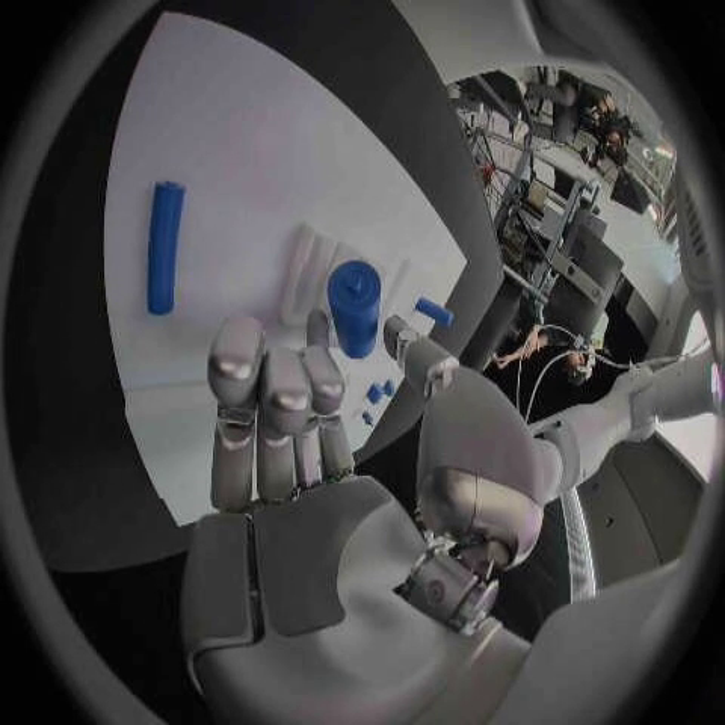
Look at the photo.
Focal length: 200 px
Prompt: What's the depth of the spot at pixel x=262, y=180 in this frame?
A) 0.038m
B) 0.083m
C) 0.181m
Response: B

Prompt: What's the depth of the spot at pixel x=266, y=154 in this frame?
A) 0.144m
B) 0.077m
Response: B

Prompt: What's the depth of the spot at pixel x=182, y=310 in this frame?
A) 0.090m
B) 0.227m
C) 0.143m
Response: A

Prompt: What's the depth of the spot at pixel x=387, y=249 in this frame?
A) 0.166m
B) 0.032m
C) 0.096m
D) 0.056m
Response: A

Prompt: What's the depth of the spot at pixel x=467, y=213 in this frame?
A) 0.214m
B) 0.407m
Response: A

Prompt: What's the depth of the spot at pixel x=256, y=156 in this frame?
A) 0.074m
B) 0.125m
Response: A

